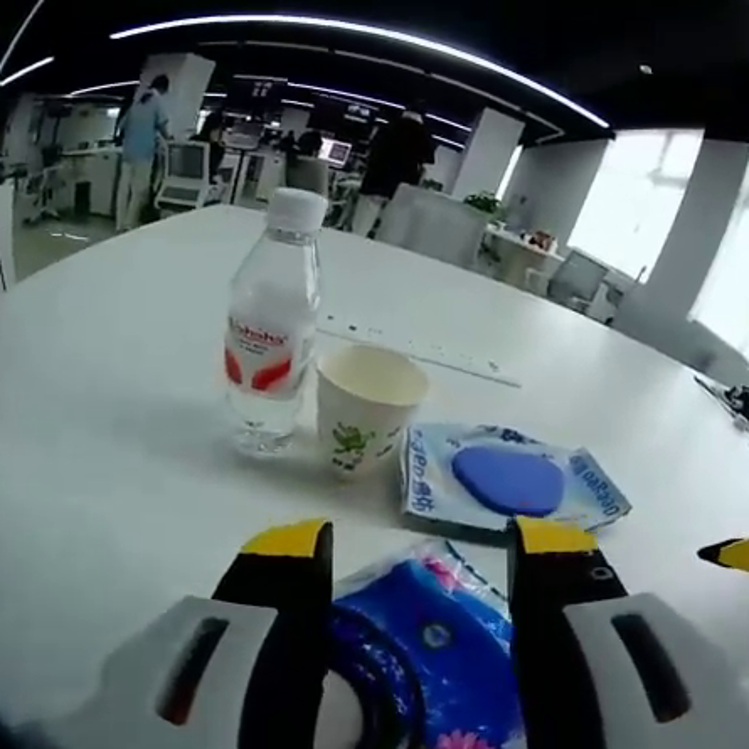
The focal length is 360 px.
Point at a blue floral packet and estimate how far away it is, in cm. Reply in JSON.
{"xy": [433, 643], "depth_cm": 13.8}
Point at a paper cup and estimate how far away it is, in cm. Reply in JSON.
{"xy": [364, 408], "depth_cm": 20.1}
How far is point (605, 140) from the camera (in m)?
3.475
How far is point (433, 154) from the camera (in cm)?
232.6
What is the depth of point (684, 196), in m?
2.198
